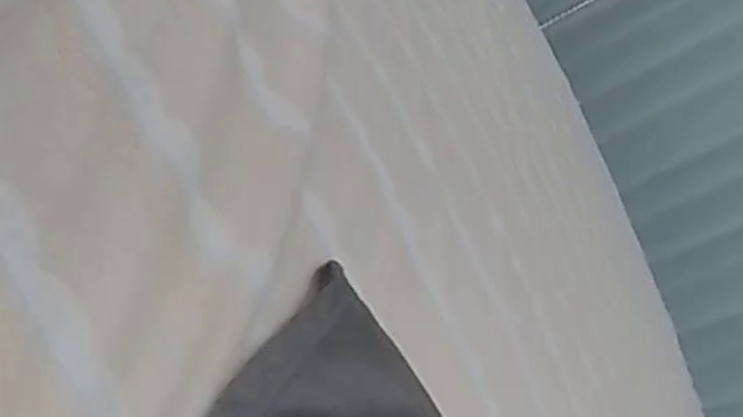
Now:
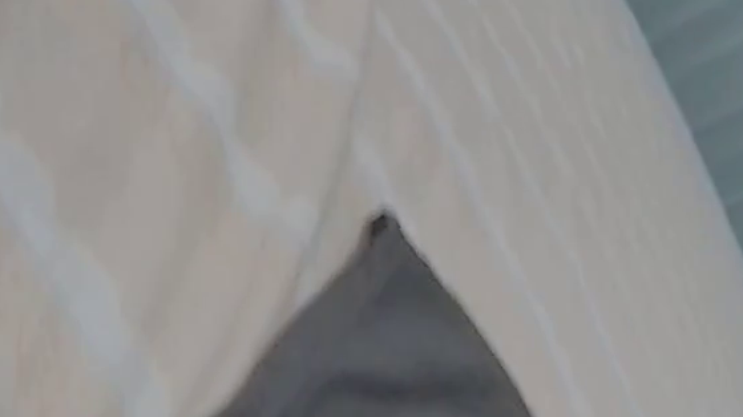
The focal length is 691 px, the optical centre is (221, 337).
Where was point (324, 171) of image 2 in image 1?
[277, 224]
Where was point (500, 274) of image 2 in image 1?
[435, 324]
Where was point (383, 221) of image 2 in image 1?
[329, 270]
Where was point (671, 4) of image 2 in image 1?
[605, 68]
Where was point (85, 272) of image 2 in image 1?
[63, 311]
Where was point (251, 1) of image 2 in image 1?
[217, 63]
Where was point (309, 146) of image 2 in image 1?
[264, 201]
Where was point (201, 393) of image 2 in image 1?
out of view
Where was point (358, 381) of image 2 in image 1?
out of view
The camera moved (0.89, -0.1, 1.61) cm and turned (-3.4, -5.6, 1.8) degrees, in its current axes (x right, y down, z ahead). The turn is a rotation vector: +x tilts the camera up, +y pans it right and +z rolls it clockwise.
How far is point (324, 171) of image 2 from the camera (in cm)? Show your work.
In image 1: (277, 224)
Lens distortion: small
Without the rotation = (277, 224) rotated by (3.4, 5.6, -1.8) degrees = (342, 177)
Disparity in x = 342 - 324 = 18 px
Pixels from centre = 342 - 221 = 121 px
Depth = (focal length * move right - pixels from centre * move ahead) / disparity = (691 * 0.89 - 121 * 1.61) / 18 = (614.99 - 194.81) / 18 = 420.18 / 18 = 23.3 cm
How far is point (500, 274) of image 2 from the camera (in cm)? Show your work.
In image 1: (435, 324)
Lens distortion: too large to triangulate
Depth: about 31.4 cm
